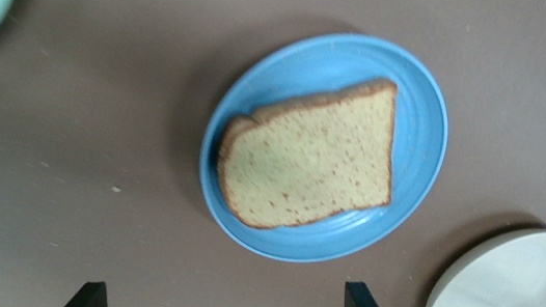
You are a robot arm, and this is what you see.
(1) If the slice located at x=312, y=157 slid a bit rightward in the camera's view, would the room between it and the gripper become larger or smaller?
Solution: larger
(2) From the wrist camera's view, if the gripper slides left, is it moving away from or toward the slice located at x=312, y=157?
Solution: away from
